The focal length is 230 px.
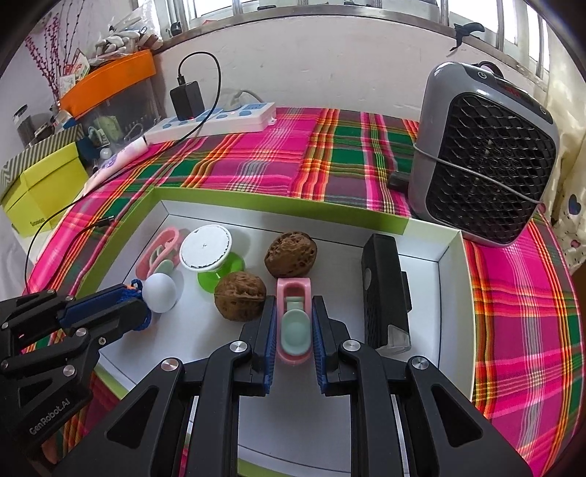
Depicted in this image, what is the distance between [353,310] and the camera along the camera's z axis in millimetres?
126

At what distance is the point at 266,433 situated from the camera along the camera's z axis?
8.6cm

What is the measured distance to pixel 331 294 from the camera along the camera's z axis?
13.4 cm

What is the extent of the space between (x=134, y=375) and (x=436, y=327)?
19.7 cm

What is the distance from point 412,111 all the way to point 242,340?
489mm

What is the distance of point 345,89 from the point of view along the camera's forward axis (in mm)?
362

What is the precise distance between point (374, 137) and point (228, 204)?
228mm

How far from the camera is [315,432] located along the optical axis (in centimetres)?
8.5

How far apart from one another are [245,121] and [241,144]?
0.150 feet

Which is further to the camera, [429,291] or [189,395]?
[429,291]

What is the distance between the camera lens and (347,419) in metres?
0.088

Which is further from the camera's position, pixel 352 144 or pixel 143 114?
pixel 143 114

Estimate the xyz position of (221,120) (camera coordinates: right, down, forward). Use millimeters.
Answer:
(-106, -190, 292)

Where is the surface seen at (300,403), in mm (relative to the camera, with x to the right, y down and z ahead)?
(5, 82, 96)

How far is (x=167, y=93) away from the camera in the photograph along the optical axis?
425 mm

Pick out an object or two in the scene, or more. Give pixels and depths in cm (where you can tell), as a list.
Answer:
- mint seat (293, 323): 10.5 cm
- white egg (159, 292): 12.1 cm
- yellow-green box (41, 191)
- grey heater (484, 151)

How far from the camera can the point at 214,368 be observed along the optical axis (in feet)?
0.217
